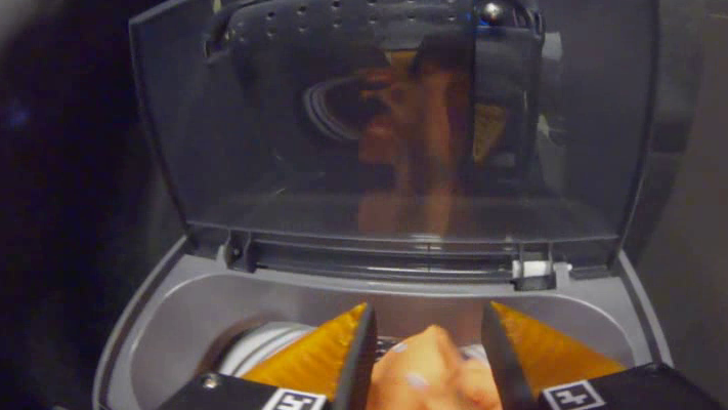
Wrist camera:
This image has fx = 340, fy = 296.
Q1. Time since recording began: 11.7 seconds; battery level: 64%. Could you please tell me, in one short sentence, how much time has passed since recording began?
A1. It has been 11.7 seconds since recording began.

Q2. Depth estimate for the grey washing machine at pixel (178, 318), please. Report lengths in millimeters. A rough figure will do.
A2. 232 millimetres.

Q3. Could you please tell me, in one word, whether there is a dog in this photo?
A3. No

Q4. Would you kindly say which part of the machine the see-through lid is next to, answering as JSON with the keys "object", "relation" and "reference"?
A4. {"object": "see-through lid", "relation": "next to", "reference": "hinge bar"}

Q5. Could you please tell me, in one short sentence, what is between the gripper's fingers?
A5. A soft, peach-orange item that looks like cloth is between the gripper's fingers.

